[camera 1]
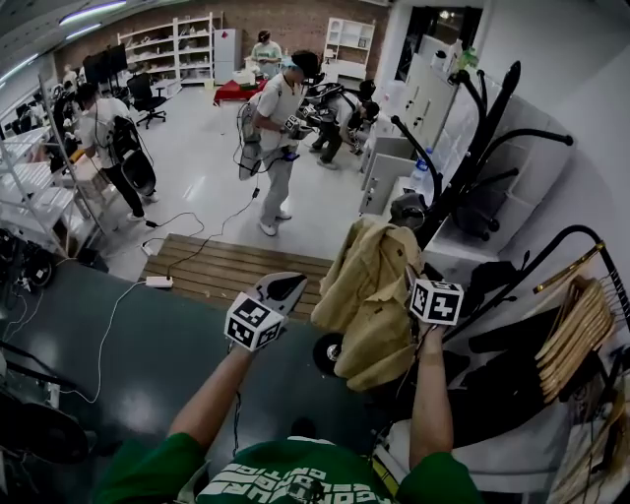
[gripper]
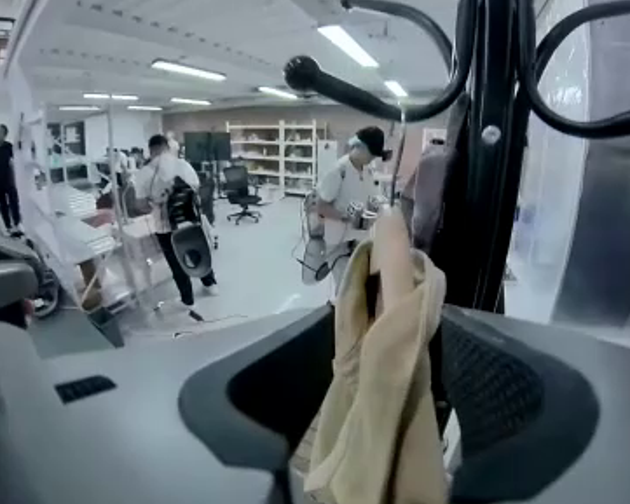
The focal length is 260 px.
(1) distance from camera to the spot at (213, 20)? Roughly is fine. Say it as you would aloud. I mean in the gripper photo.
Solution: two hundred fourteen centimetres
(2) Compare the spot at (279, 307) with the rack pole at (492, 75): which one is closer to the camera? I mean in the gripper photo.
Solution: the rack pole at (492, 75)
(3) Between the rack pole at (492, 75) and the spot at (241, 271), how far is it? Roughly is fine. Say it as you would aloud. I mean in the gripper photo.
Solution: three hundred thirty-seven centimetres
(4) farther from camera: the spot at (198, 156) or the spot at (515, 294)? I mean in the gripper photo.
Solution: the spot at (198, 156)
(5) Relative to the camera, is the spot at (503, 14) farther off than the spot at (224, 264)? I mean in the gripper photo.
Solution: no
